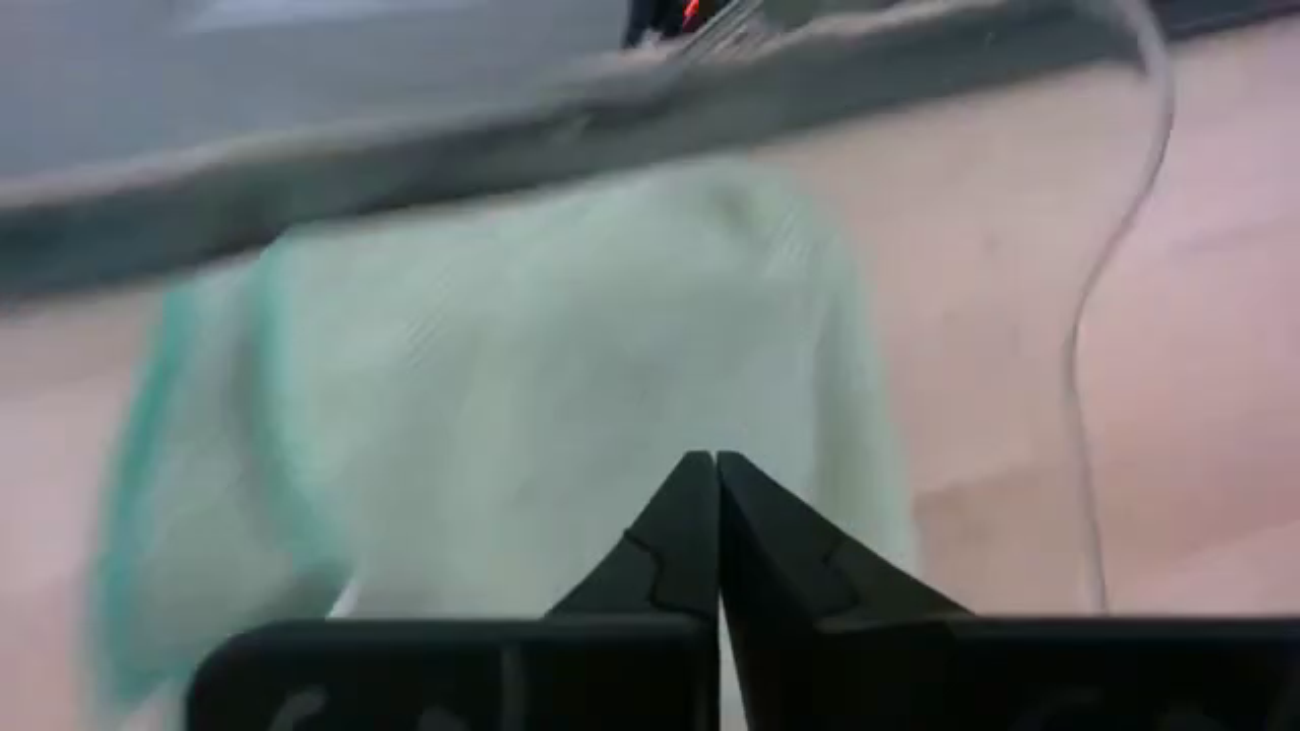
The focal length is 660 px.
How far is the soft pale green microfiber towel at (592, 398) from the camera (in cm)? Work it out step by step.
Physical size: about 19.0 cm
Edges: (114, 486), (868, 348)
Apparent size = sqrt((868 - 114)^2 + (486 - 348)^2) = 767 px
Distance from the camera = focal length * physical size / apparent size = 660 * 19.0 / 767 = 16.3 cm
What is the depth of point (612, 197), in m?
0.165
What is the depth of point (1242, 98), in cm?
19.8
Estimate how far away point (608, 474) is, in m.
0.169
